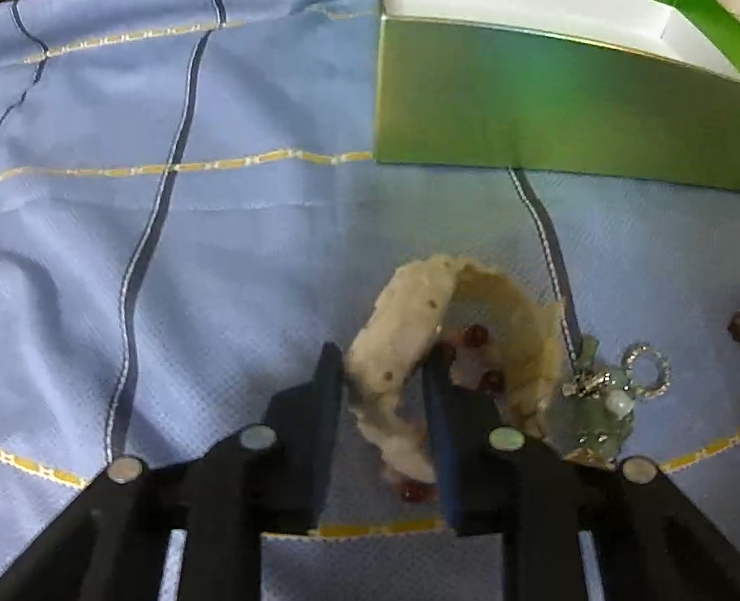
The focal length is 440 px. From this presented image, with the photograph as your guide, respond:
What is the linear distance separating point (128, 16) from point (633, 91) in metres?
0.337

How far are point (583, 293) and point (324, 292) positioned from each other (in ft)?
0.337

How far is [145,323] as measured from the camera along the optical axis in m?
0.147

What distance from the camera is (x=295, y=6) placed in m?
0.265

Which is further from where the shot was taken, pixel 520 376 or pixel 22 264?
pixel 22 264

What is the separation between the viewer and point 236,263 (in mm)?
167

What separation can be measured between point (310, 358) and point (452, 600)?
94mm

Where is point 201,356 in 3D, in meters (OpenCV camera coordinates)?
(-0.058, 0.021, 0.144)

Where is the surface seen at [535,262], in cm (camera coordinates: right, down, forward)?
(6.7, -1.4, 17.0)

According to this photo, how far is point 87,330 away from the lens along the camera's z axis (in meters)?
0.145

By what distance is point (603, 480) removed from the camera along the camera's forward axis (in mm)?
71

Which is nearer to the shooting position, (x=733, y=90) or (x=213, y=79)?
(x=733, y=90)

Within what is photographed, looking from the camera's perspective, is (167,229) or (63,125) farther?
(63,125)

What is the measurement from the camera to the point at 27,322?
0.143 m

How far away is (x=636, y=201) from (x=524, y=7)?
21.0cm

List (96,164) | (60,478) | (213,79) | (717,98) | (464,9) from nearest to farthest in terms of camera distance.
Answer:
(60,478)
(717,98)
(96,164)
(213,79)
(464,9)

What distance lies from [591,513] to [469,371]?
80mm

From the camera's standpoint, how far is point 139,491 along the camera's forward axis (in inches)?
2.58

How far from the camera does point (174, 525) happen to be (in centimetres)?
7.1

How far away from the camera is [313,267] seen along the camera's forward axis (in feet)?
0.549

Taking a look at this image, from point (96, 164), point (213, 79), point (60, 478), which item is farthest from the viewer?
point (213, 79)

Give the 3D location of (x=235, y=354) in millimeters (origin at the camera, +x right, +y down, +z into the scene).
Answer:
(-46, 19, 147)

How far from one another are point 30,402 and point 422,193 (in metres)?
0.186
